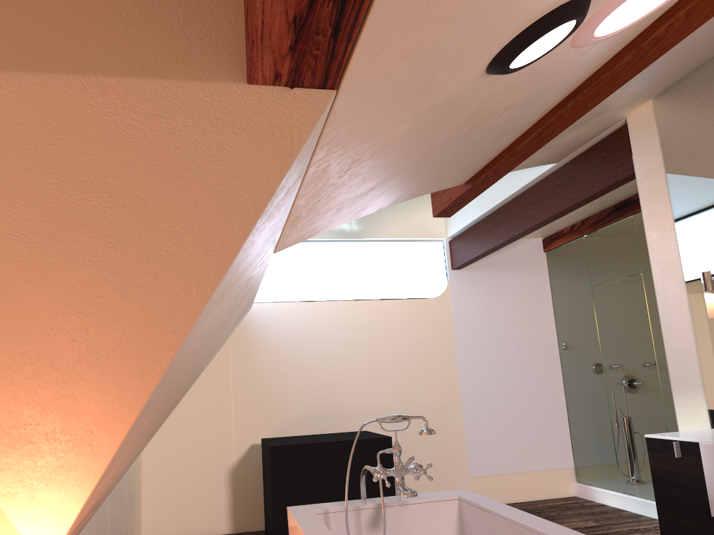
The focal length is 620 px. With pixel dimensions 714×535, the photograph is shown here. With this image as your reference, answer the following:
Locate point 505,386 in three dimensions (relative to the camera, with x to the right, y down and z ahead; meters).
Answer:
(1.42, 0.90, 5.88)

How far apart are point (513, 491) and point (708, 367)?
3.25 metres

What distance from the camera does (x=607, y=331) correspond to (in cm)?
530

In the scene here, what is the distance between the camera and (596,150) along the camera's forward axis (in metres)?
3.70

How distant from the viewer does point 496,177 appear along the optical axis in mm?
2806

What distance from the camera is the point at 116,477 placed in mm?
2421

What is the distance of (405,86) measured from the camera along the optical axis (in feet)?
3.52

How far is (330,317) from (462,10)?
15.8 feet

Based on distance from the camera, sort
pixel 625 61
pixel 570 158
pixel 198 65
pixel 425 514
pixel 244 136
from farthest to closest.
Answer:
1. pixel 570 158
2. pixel 425 514
3. pixel 625 61
4. pixel 244 136
5. pixel 198 65

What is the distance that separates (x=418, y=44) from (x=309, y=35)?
0.75ft

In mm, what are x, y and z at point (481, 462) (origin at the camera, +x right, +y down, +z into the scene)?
(1151, 1580, 5714)

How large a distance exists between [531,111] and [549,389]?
4.38m

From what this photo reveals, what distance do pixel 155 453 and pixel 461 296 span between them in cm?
309

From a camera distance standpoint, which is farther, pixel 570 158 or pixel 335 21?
pixel 570 158

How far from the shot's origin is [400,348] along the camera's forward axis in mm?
5728

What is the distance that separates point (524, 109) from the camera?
6.53 feet

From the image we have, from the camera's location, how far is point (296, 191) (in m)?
1.30

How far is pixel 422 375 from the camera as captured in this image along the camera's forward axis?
5.73 meters

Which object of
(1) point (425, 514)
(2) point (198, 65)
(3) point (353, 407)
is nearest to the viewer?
(2) point (198, 65)

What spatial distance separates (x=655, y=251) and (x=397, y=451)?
70.4 inches

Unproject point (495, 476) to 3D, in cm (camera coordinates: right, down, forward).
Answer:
(128, 171, 573)

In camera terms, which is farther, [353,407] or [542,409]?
[542,409]

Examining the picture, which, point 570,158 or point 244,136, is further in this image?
point 570,158
